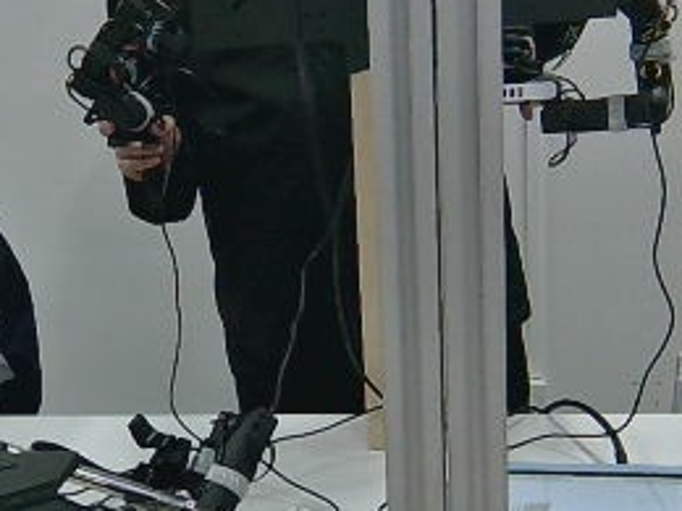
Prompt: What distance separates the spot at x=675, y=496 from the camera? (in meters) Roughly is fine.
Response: 1.07 m

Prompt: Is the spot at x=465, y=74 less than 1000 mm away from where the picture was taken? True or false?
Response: true

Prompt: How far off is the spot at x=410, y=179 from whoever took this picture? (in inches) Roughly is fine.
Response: 24 in

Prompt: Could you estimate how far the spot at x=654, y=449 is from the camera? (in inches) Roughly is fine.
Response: 50 in

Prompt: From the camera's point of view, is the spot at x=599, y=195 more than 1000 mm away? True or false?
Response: true

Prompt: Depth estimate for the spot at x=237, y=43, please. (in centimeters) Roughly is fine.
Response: 121 cm

